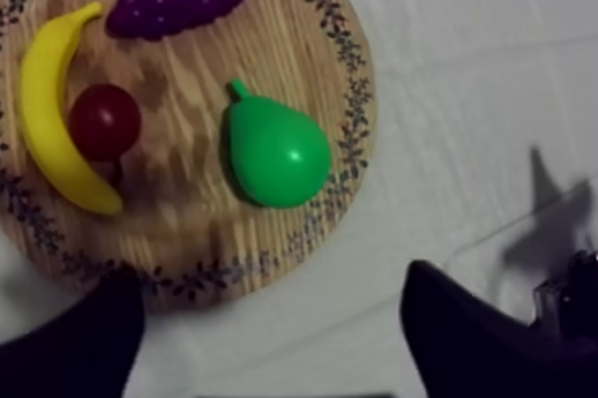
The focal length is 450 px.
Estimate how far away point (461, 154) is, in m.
0.399
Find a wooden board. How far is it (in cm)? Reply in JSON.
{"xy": [184, 235], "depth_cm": 33.0}
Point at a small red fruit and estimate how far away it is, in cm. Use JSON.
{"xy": [104, 122], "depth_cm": 27.7}
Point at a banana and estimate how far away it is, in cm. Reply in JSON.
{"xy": [47, 137], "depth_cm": 27.3}
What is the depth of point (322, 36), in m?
0.362
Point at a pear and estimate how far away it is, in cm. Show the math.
Location: (277, 151)
Edges: (227, 131), (325, 181)
Span in pixels = √((325 - 227)² + (181 - 131)²) = 110 px
True span ≈ 7.7 cm
Depth = focal length · true span / span in pixels = 450 · 7.7 / 110 = 31.5 cm
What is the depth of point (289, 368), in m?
0.346
